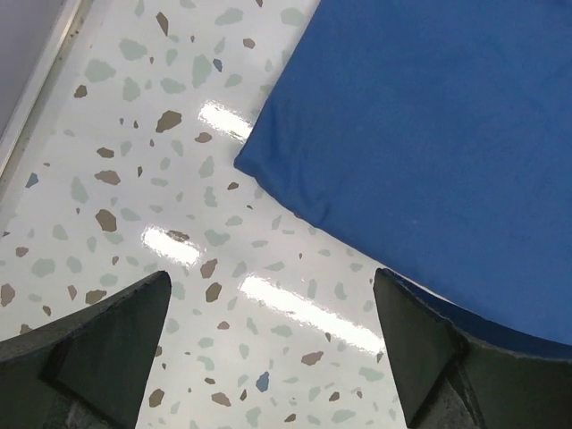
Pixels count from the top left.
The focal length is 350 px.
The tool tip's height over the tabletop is 16.8 cm.
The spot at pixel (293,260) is 0.0 cm above the tabletop.
